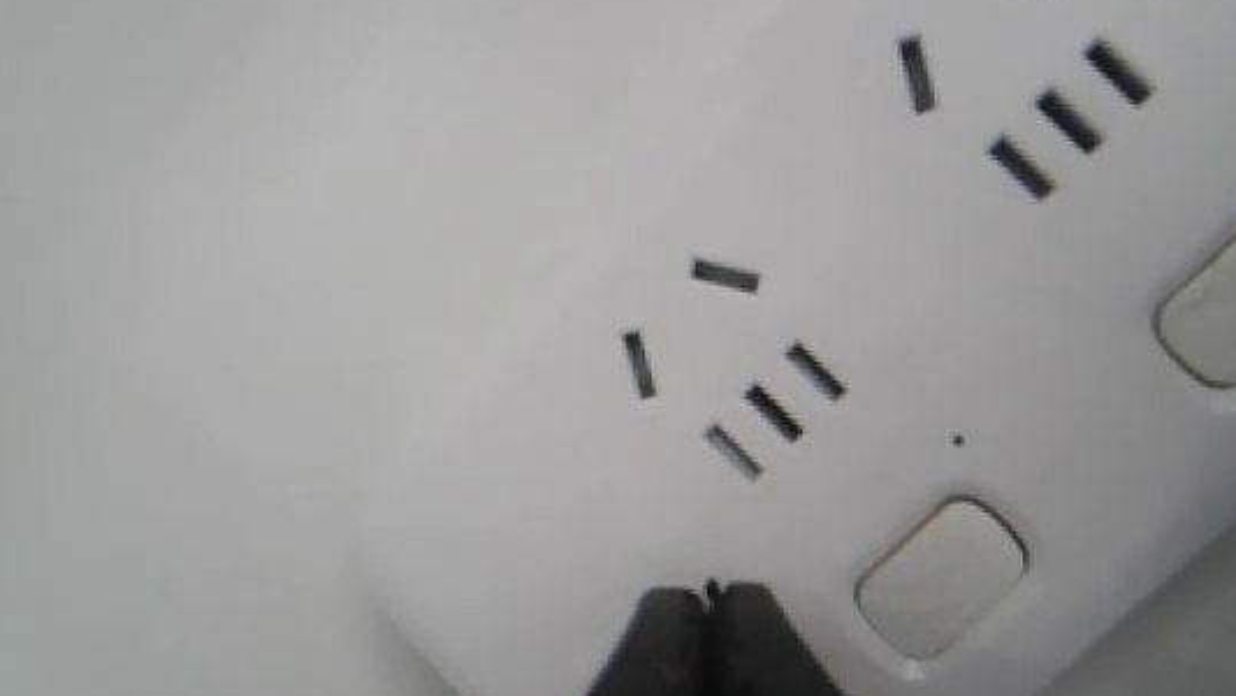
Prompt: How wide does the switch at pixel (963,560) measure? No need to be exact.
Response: 11 mm

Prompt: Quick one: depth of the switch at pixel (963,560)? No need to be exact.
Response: 116 mm

